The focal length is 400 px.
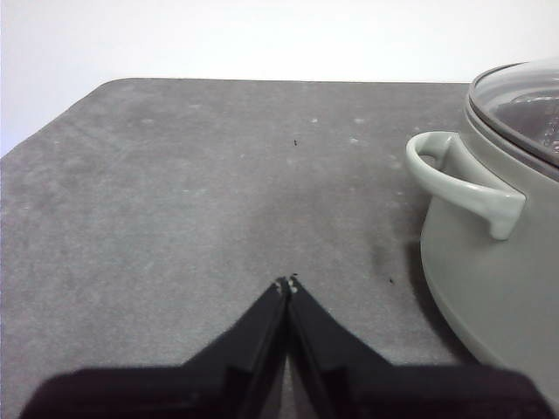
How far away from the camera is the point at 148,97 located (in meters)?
0.65

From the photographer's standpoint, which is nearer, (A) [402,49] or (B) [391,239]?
(B) [391,239]

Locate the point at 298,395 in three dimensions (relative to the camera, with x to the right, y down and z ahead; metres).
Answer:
(0.003, 0.051, 0.108)

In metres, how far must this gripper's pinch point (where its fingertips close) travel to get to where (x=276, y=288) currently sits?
0.008

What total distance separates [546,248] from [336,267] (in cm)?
16.2

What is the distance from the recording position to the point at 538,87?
0.932 ft

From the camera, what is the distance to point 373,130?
0.55 metres

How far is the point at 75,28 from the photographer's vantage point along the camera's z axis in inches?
27.39

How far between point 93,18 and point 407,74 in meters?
0.57

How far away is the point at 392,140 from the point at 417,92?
214mm

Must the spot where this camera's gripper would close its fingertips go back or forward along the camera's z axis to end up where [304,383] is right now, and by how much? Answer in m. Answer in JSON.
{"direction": "back", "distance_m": 0.031}

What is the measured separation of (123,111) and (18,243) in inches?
12.45

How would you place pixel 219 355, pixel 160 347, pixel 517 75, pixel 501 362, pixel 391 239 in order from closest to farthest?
1. pixel 219 355
2. pixel 501 362
3. pixel 160 347
4. pixel 517 75
5. pixel 391 239

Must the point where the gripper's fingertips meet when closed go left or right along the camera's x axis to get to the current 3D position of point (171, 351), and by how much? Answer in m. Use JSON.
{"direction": "left", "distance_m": 0.072}

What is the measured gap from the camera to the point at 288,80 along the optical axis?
73.9 cm

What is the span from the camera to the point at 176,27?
2.280ft

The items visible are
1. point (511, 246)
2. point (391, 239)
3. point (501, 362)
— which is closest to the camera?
point (511, 246)

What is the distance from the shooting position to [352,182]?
0.42m

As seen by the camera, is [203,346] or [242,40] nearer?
[203,346]

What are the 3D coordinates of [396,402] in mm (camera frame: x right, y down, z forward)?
(14, 25, 52)

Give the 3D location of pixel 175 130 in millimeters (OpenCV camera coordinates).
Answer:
(-150, -108, 536)

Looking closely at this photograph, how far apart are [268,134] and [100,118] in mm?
245

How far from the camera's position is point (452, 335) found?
260 mm

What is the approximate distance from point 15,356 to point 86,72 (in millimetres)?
631

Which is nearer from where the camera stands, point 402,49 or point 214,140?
point 214,140

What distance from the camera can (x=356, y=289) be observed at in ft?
0.96

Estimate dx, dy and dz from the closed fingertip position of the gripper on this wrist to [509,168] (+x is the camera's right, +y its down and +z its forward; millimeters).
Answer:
(101, -48, 58)
